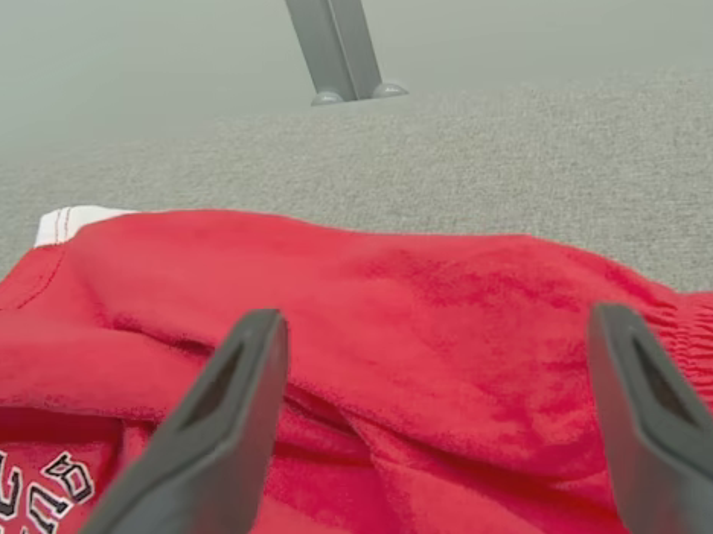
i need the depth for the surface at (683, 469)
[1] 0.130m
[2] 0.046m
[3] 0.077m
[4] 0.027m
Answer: 3
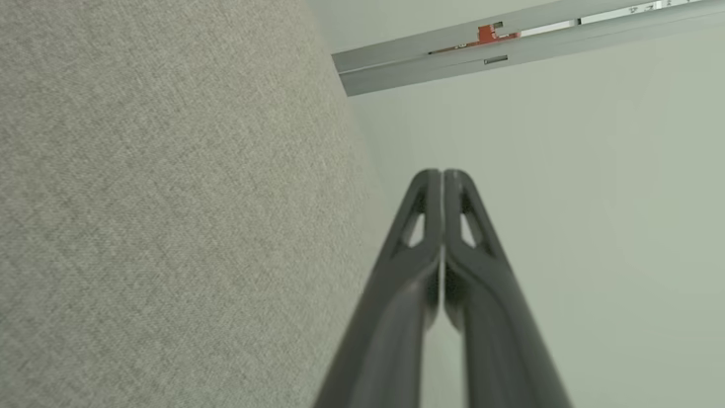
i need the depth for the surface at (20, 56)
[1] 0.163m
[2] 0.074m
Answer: 1
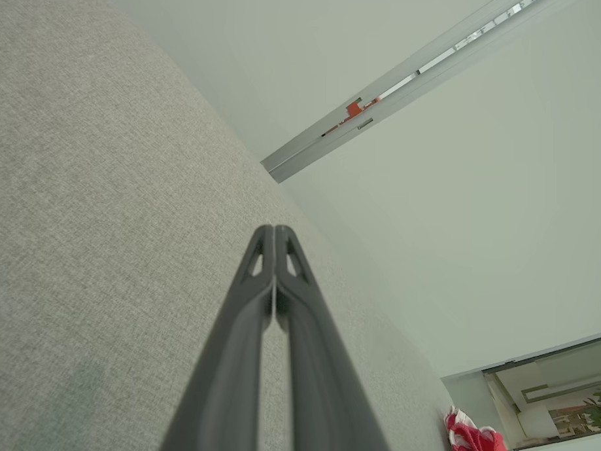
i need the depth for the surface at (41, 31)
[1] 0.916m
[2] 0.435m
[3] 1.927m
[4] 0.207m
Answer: 4
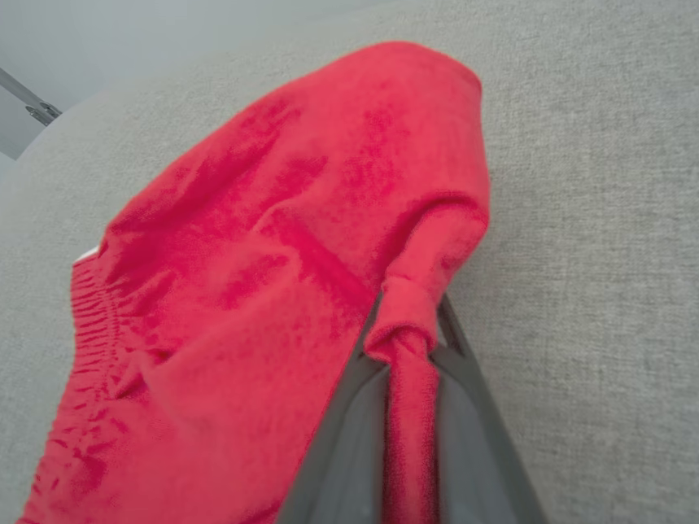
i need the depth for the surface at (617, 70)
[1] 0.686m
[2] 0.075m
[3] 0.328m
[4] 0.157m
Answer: 4
